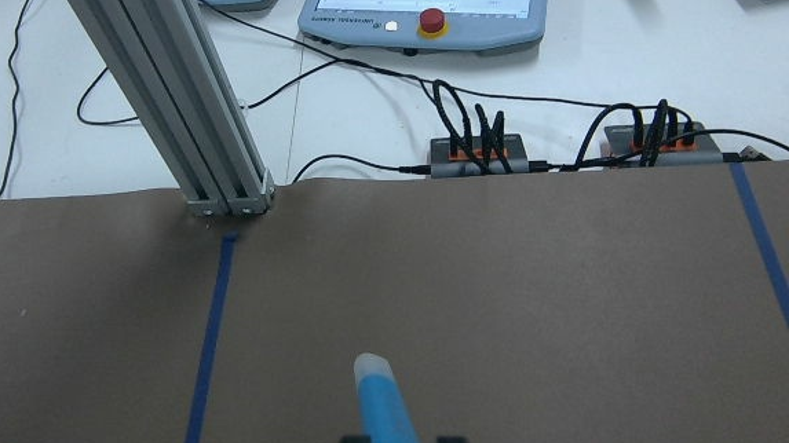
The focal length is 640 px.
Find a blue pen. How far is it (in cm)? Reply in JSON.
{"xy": [390, 429], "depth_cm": 18.0}
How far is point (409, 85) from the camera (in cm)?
75.6
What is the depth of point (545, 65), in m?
0.75
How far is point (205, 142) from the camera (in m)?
0.44
